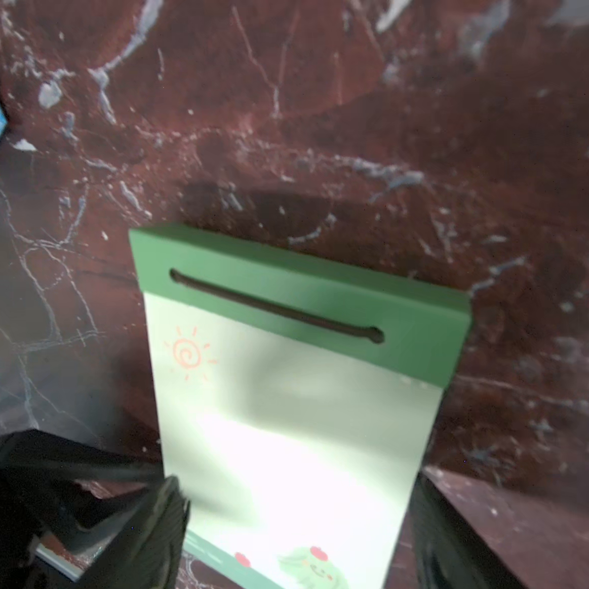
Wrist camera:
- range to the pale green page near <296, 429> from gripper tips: 1.6 centimetres.
